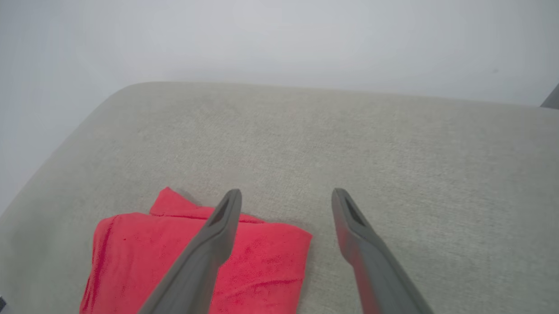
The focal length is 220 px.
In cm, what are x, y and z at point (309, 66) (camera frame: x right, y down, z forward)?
(7.1, -21.6, 52.6)

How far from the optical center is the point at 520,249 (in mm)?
185

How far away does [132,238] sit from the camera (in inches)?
8.94

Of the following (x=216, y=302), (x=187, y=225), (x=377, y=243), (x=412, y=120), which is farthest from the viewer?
(x=412, y=120)

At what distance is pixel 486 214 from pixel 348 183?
0.134 metres

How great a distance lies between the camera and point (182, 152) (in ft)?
1.219

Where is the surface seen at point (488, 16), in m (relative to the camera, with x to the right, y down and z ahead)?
(0.342, -0.230, 0.341)

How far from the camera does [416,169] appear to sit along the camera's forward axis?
0.253 meters

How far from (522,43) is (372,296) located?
1.751 feet

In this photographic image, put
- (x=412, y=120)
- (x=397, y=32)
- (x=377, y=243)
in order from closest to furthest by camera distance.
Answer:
(x=377, y=243) < (x=412, y=120) < (x=397, y=32)

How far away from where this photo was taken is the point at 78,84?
812 millimetres

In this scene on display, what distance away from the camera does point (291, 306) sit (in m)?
0.182

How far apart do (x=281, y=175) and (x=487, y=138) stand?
0.256 metres

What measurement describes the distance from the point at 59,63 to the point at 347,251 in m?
1.095

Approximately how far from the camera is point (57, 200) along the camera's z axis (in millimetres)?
398

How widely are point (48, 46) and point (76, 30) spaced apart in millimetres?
114

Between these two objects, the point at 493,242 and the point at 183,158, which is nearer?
the point at 493,242

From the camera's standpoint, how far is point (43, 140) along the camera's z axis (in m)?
0.734

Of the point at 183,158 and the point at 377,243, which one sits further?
the point at 183,158

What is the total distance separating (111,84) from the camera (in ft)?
2.877

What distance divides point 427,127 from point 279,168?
204 millimetres

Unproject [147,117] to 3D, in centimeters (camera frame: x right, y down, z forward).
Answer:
(-28.8, -8.6, 48.2)
